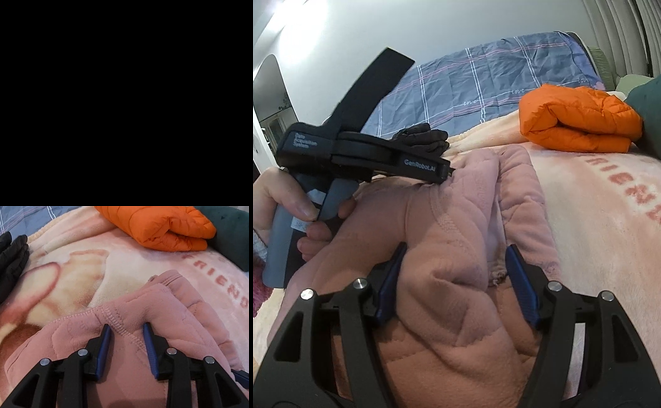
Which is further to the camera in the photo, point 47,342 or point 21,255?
point 21,255

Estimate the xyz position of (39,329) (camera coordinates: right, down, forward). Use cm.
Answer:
(-11.9, 3.5, 15.3)

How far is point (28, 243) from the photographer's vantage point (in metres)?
0.331

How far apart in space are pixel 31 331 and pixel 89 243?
0.745 feet

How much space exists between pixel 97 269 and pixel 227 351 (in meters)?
0.217

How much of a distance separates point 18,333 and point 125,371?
0.175 m

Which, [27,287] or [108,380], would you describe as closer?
[108,380]

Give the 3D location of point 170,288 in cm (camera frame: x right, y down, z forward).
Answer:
(5.3, -2.1, 13.9)

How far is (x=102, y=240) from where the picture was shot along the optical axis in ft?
0.922

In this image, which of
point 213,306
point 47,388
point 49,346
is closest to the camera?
point 47,388

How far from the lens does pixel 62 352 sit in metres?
0.103

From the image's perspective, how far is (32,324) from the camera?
0.155 m

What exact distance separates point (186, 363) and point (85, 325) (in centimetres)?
9.1

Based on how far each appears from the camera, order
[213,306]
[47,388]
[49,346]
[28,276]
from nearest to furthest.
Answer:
[47,388] → [49,346] → [213,306] → [28,276]

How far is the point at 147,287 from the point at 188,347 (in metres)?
0.074

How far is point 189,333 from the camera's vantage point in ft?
0.321

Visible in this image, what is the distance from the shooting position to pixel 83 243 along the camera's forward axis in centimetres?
28.2

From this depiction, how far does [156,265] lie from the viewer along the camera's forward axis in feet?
0.689

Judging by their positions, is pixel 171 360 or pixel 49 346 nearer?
pixel 171 360

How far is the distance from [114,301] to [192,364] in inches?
3.54

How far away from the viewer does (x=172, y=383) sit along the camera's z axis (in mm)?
55

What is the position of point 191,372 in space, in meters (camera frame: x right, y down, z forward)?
(0.041, 0.041, 0.064)

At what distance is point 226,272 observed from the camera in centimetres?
20.4
